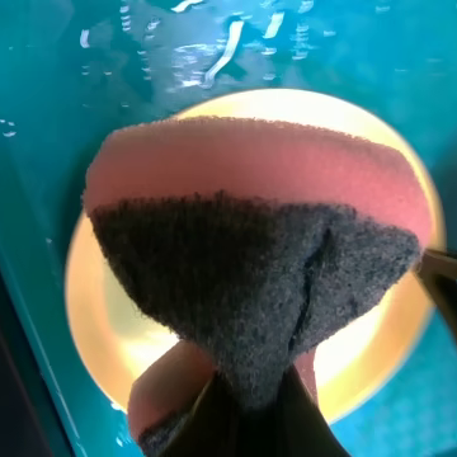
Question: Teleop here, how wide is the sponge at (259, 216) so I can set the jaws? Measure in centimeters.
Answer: Approximately 5.0 cm.

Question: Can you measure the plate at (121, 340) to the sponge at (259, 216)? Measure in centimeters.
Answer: Just about 17.5 cm.

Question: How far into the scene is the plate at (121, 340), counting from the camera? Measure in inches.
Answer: Its depth is about 8.4 in.

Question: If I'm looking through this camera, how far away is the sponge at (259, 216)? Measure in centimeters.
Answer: That's 6.3 cm.

